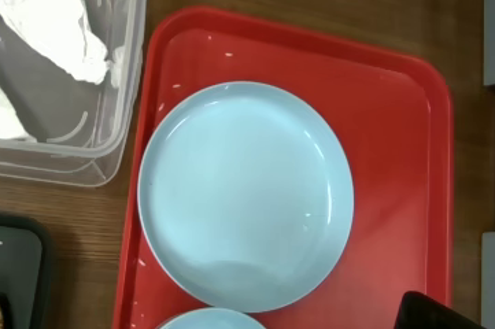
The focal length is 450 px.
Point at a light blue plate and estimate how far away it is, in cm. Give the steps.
Location: (244, 189)
Edges: (223, 306), (268, 87)
Apparent size = √((268 − 223)² + (306 − 87)²) = 224 px
Real size ≈ 18.2 cm
Depth = focal length × real size ÷ apparent size = 450 × 18.2 ÷ 224 = 36.6 cm
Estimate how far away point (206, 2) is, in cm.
39.6
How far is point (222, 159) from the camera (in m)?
0.373
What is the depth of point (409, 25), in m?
0.448
